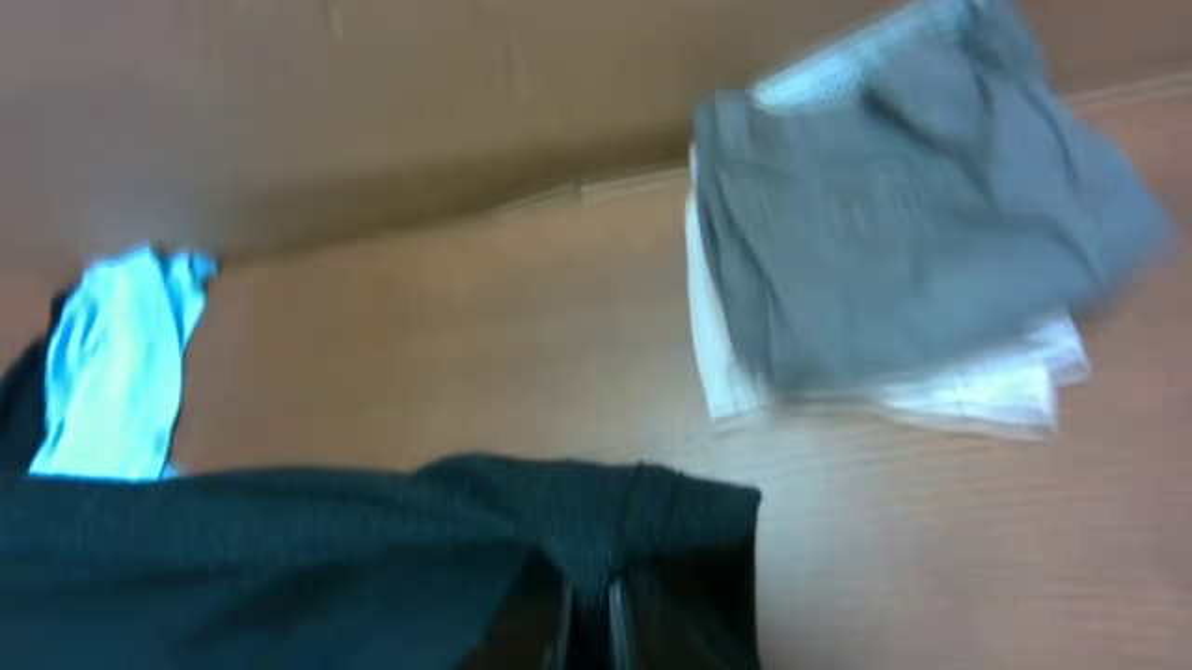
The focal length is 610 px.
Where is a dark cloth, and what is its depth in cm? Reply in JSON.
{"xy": [928, 214], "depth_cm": 44.0}
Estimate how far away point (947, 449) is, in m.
0.446
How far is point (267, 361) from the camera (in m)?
0.654
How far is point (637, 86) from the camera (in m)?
0.517
